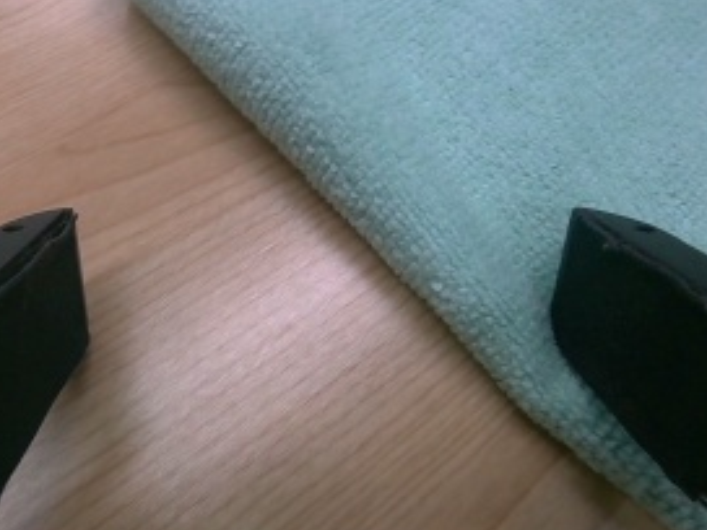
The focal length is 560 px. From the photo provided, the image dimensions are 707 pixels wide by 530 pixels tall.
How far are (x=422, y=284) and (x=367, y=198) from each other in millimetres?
17

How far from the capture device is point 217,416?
9.3 centimetres

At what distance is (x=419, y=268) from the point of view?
0.314ft

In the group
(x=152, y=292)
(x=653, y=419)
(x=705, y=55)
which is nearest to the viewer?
(x=653, y=419)

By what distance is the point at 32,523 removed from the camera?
0.08 metres

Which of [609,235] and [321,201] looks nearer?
[609,235]

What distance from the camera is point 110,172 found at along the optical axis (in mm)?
108

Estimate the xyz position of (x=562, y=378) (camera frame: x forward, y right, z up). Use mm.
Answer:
(92, 32, -17)

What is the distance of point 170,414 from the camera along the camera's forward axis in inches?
3.63

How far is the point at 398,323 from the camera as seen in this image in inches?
4.08

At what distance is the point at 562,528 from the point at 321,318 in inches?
1.99

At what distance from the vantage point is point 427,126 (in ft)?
0.34

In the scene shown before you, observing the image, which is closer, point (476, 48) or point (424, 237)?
point (424, 237)

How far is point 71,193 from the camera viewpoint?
0.345 ft

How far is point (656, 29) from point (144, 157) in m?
0.11

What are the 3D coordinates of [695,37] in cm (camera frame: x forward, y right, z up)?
(12.9, 7.3, 4.9)

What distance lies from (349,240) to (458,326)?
2.6cm

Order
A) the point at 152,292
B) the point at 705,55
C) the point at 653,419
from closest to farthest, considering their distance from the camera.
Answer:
1. the point at 653,419
2. the point at 152,292
3. the point at 705,55

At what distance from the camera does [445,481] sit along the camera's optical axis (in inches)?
3.72

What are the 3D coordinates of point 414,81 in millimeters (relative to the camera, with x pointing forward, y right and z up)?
(108, 11, 35)

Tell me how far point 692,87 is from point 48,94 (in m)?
0.13
